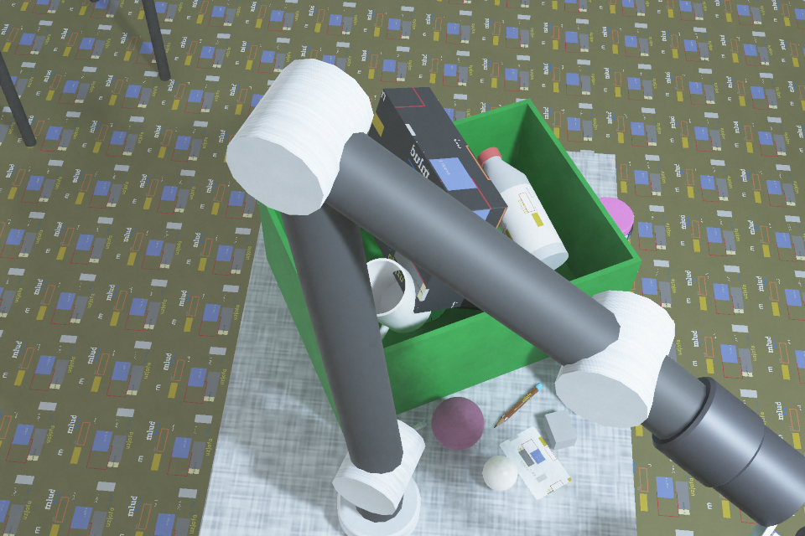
- How far away from the viewer does the pencil at (x=519, y=404) sit in meters? Return JSON.
- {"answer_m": 1.31}
- Determine whether pixel (x=625, y=315) is located at a distance greater than 0.4 m from the camera. Return JSON.
- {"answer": true}
- Find the depth of pixel (x=257, y=93). I need it in meters. Return JSON.
- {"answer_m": 2.61}
- Which sits in front relative to the camera, the ball at (x=457, y=423) or pixel (x=766, y=97)? Return JSON.
- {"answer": "ball at (x=457, y=423)"}
- Which has the larger distance to the camera, pixel (x=360, y=487) or the card at (x=535, y=462)? Return JSON.
- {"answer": "card at (x=535, y=462)"}
